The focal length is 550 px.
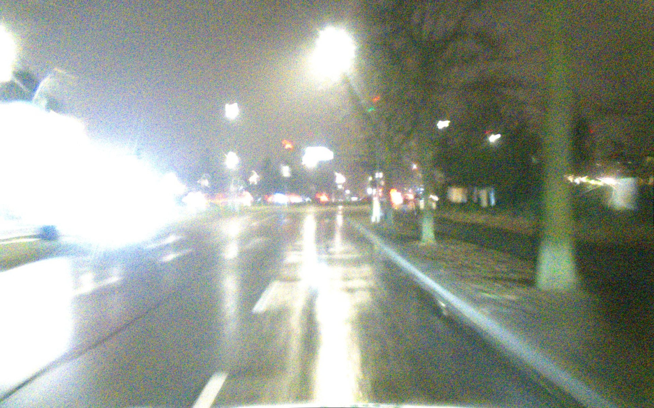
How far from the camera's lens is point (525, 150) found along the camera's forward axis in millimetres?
26878

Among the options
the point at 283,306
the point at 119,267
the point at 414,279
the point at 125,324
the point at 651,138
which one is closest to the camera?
the point at 125,324

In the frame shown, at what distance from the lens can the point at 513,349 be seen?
600 cm

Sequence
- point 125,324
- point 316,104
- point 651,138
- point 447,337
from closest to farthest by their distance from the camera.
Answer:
point 447,337, point 125,324, point 651,138, point 316,104

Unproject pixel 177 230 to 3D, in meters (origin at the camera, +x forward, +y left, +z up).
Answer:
(26.42, 7.43, -1.35)

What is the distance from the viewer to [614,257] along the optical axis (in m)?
13.2

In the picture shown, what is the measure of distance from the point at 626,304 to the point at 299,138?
154ft

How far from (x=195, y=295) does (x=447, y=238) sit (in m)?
13.5

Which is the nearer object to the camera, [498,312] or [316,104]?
[498,312]

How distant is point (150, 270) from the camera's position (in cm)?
1237

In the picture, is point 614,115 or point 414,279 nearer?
point 414,279

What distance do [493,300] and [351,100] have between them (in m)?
20.9

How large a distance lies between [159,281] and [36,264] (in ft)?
15.3

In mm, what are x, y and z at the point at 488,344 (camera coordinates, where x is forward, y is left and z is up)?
(6514, -1845, -1626)

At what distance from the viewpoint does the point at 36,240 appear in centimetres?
1729

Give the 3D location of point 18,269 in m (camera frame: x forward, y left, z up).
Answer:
(12.48, 7.12, -1.50)

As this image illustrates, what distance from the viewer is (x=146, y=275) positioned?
11633 mm

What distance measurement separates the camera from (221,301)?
8819 millimetres

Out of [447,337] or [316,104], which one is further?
[316,104]

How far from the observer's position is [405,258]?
14.1 meters

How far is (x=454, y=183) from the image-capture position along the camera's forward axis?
125 ft

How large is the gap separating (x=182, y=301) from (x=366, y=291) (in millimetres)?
3228

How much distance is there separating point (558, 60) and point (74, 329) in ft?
24.7
